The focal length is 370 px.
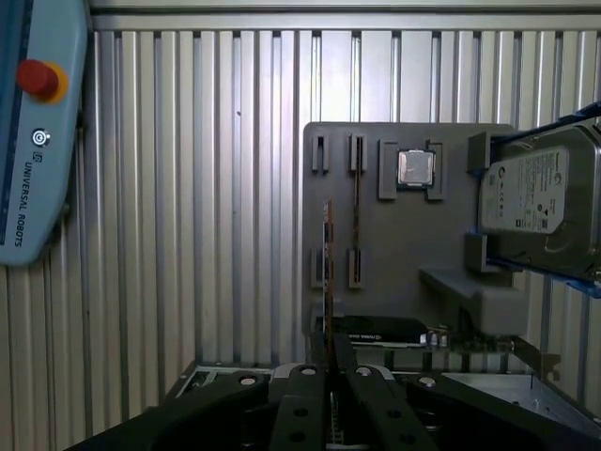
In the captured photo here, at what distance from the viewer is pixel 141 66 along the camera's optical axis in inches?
14.47

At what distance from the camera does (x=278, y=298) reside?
378 mm

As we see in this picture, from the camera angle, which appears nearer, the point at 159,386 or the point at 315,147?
the point at 315,147

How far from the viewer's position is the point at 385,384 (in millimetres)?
107

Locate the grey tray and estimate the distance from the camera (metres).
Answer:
(394, 243), 0.366 metres

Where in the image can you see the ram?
(327, 262)

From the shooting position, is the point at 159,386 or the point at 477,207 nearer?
the point at 477,207

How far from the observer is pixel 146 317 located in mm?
381

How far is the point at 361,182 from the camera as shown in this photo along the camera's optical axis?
36.2 centimetres

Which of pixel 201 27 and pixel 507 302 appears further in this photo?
pixel 201 27

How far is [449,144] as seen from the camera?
1.174 ft

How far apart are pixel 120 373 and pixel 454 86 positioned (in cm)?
45.0

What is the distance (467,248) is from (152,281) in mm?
316

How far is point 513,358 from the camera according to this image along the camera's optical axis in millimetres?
379

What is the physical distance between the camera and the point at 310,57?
36.4 cm

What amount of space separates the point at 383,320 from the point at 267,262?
12.6 centimetres

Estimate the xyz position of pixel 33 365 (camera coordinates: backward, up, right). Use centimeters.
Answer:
(-39.1, -14.5, -28.5)

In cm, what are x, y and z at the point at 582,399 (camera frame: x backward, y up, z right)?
(-37.8, -17.5, 29.0)

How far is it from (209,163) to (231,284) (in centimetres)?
12.4
